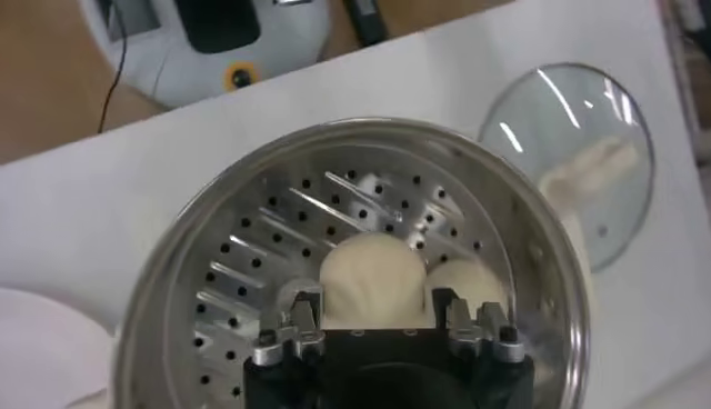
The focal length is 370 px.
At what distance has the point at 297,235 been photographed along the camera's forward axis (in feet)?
0.90

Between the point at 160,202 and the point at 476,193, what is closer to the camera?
the point at 476,193

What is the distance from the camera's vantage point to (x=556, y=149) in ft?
1.64

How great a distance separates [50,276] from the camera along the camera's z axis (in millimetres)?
361

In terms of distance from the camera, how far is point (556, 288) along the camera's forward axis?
0.863 feet

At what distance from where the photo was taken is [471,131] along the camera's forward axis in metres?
0.47

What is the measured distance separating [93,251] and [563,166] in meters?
0.55

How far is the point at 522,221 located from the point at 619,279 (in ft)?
1.18

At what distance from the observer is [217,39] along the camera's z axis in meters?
0.84

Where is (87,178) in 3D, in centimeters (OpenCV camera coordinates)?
(-27.3, -3.0, 36.6)

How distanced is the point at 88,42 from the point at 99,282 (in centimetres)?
96.5

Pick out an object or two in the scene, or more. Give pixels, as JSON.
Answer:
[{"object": "baozi", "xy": [374, 278]}]

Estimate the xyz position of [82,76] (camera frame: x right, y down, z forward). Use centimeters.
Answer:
(-76.5, -36.6, 100.9)

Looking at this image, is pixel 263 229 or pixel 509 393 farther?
pixel 263 229

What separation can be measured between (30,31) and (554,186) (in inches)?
51.82

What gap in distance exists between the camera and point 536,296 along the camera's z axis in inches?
11.17

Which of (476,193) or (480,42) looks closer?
(476,193)

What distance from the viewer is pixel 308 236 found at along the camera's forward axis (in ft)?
0.90
